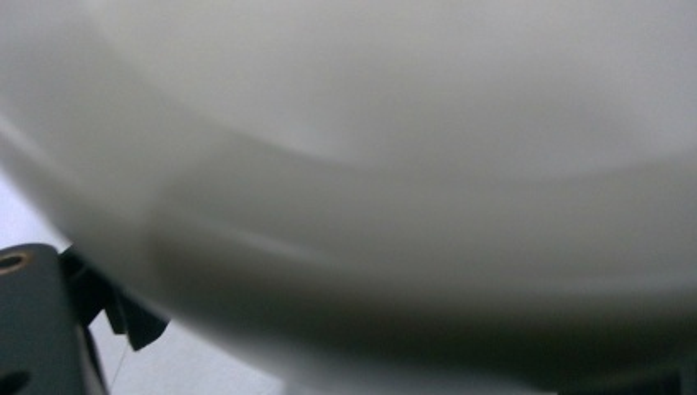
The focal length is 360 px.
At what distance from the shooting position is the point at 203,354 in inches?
6.48

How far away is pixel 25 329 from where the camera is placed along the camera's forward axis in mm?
56

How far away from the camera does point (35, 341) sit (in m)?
0.055
